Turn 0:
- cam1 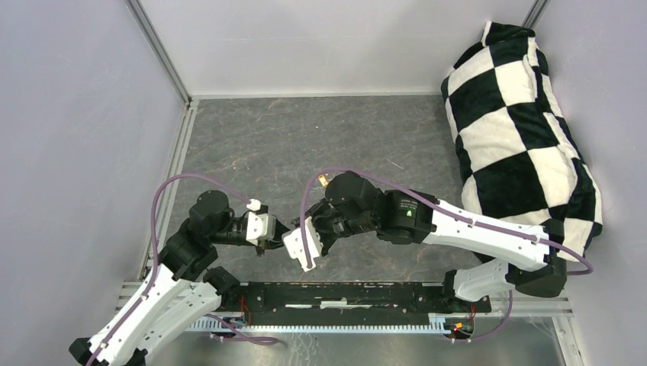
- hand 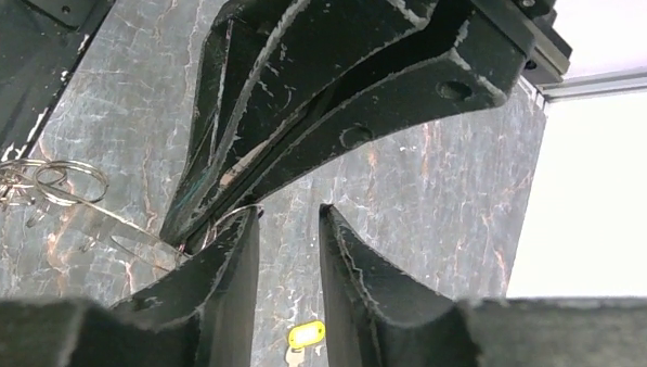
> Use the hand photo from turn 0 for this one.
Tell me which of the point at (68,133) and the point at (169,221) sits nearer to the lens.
the point at (169,221)
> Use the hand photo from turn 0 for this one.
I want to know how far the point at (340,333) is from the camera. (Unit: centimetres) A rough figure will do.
roughly 9 cm
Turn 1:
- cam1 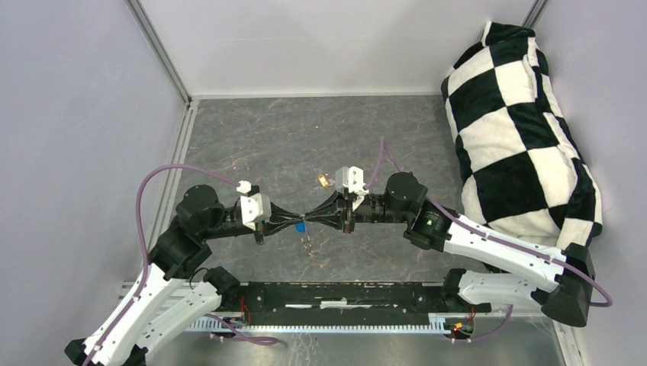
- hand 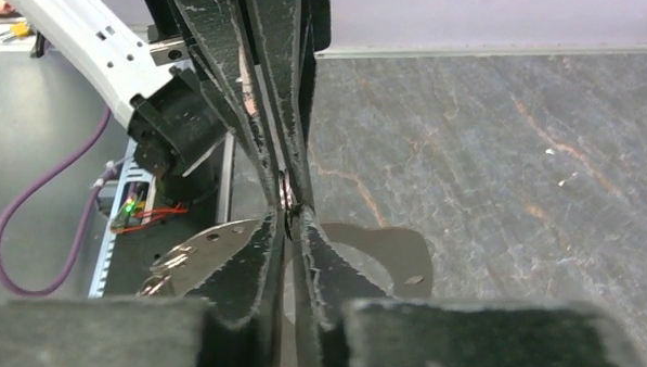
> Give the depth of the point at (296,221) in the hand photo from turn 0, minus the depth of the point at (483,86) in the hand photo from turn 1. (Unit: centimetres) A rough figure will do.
-14 cm
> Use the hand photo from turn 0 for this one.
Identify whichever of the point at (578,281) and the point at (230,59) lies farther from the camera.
the point at (578,281)
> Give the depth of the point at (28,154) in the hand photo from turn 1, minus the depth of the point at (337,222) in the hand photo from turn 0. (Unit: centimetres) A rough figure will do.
41 cm
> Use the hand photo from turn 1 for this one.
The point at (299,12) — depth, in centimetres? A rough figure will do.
roughly 15 cm
